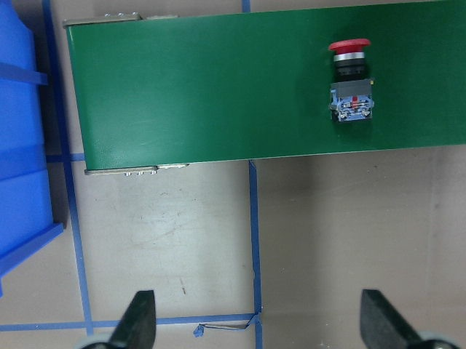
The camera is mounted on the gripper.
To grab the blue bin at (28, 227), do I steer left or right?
Left for the blue bin at (28, 227).
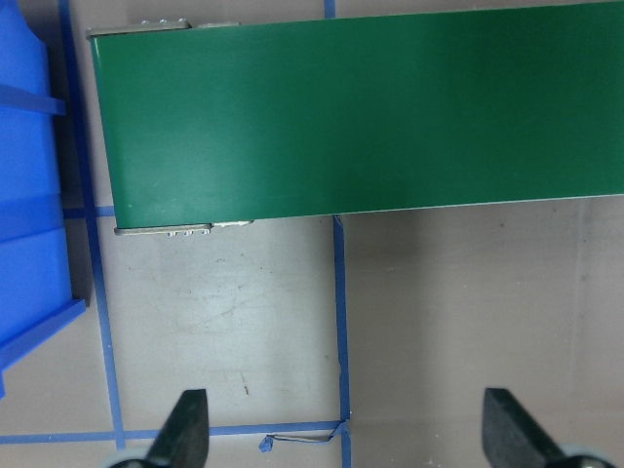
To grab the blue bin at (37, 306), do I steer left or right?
Left for the blue bin at (37, 306).
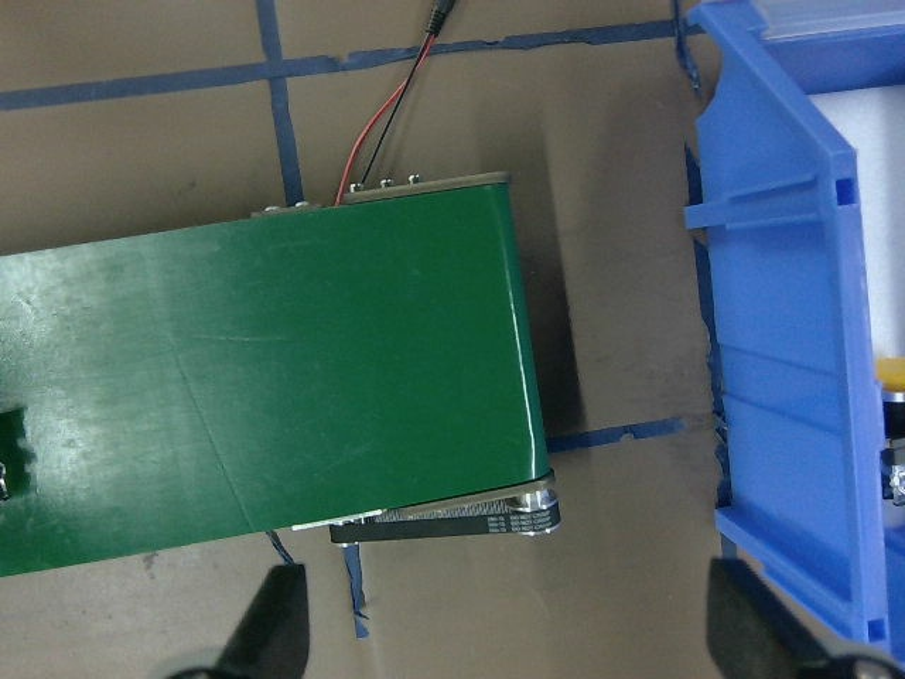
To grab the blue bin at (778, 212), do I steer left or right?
Right for the blue bin at (778, 212).
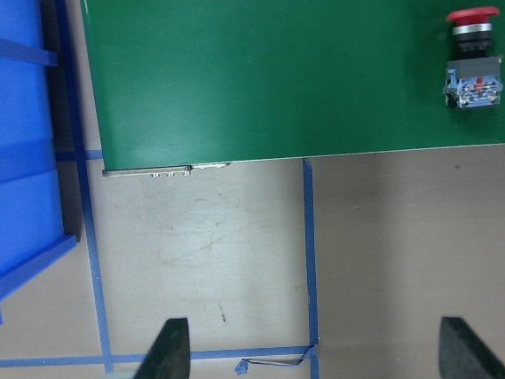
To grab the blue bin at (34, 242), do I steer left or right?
Left for the blue bin at (34, 242).
